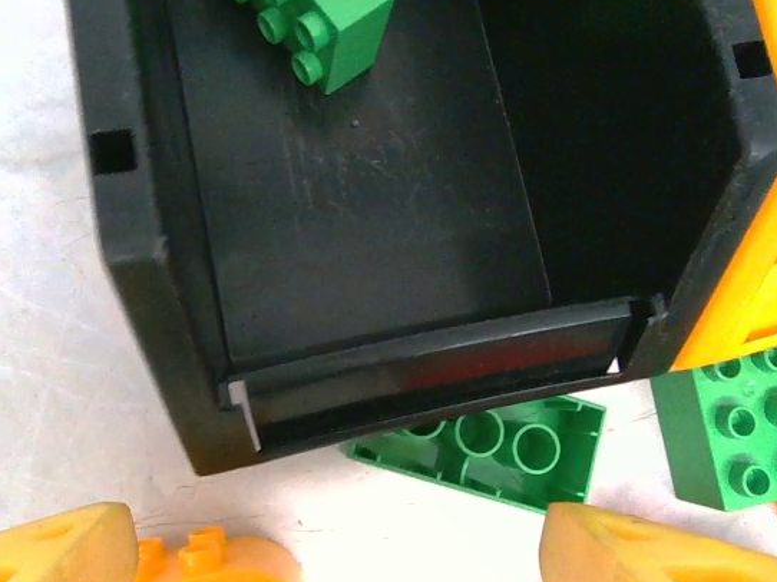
Which way, up or down in the image, would the green brick @ (525, 456) have to slide to end up at the green lego @ (329, 20)?
=> up
To end up at the green lego @ (329, 20), should the green brick @ (525, 456) be nudged left or right?
=> left
After the gripper moves 2 inches in its pointing direction, are the fingertips beyond the point level with the green lego @ (329, 20)? (Y/N)
=> N
